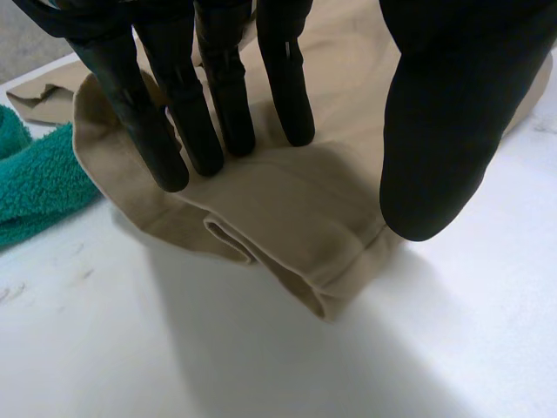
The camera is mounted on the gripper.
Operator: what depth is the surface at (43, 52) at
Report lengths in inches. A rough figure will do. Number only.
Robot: 23
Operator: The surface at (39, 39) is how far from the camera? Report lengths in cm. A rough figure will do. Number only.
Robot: 57
